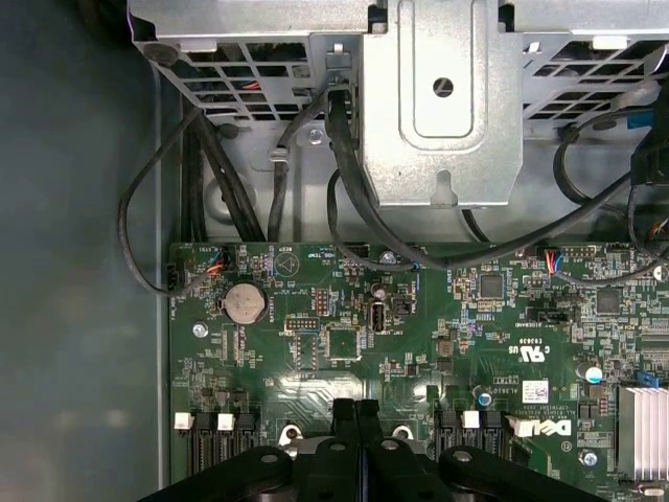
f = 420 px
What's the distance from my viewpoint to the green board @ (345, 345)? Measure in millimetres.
208 mm, roughly.
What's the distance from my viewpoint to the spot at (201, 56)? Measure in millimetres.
144 mm, roughly.
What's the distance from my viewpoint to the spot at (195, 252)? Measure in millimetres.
209 mm, roughly.
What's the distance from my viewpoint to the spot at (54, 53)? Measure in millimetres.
129 mm, roughly.
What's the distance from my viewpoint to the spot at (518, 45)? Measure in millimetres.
125 mm, roughly.
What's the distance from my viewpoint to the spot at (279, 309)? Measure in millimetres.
209 mm, roughly.
